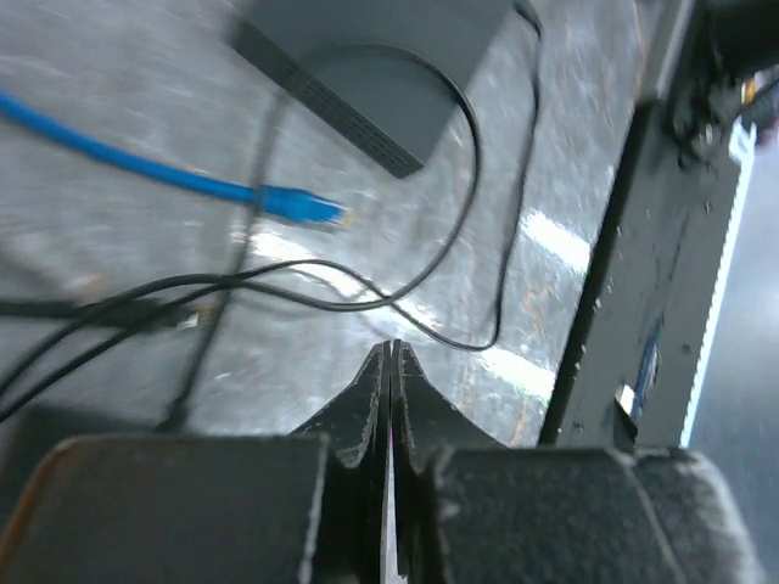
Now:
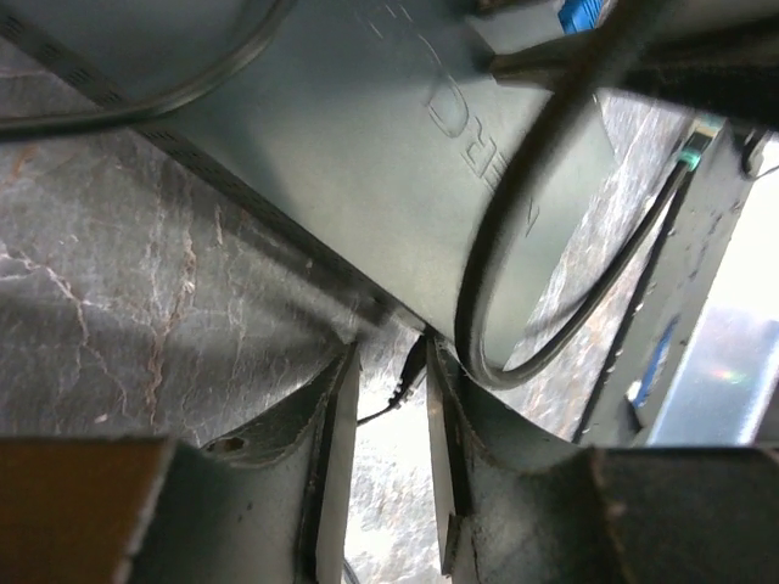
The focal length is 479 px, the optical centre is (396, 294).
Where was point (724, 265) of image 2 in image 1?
[728, 271]
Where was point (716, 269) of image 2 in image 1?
[712, 273]
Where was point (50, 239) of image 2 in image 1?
[9, 193]
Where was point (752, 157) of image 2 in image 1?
[712, 160]
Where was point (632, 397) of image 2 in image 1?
[625, 403]
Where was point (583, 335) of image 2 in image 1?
[520, 321]
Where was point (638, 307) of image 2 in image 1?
[596, 302]
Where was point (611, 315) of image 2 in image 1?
[557, 306]
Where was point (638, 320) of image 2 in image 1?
[601, 316]
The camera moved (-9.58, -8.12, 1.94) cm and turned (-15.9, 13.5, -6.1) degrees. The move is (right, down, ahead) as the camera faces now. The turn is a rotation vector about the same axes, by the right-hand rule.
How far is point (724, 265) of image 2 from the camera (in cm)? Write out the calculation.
Match in image 1: (728, 271)
Lens distortion: small
Without the rotation = (728, 271) rotated by (15.9, -13.5, 6.1) degrees = (598, 171)
Parallax in x = 598 - 724 = -126 px
Pixels from centre = 598 - 396 = 202 px
Depth = (focal length × move right - pixels from centre × move ahead) / parallax = (479 × (-9.58) - 202 × 1.94) / (-126) = (-4588.82 - 391.88) / (-126) = -4980.7 / (-126) = 39.5 cm
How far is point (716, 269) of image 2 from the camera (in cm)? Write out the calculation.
Match in image 1: (712, 273)
Lens distortion: small
Without the rotation = (712, 273) rotated by (15.9, -13.5, 6.1) degrees = (585, 171)
Parallax in x = 585 - 716 = -131 px
Pixels from centre = 585 - 396 = 189 px
Depth = (focal length × move right - pixels from centre × move ahead) / parallax = (479 × (-9.58) - 189 × 1.94) / (-131) = (-4588.82 - 366.66) / (-131) = -4955.48 / (-131) = 37.8 cm
